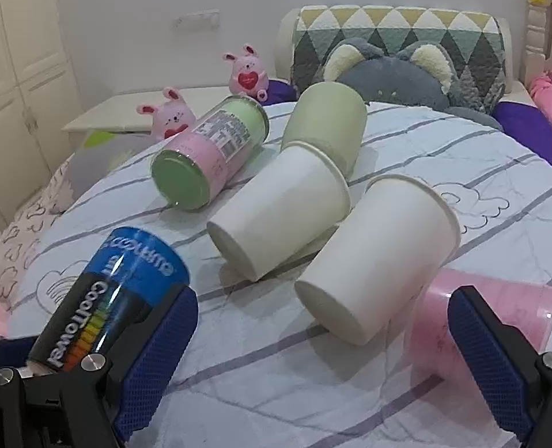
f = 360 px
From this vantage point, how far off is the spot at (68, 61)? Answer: 1665 millimetres
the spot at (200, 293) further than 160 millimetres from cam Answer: Yep
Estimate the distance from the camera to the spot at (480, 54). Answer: 810 millimetres
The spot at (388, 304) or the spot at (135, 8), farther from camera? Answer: The spot at (135, 8)
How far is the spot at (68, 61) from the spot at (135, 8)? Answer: 659 millimetres
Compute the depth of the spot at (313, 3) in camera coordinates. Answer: 1077 millimetres
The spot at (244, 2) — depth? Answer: 1160 millimetres
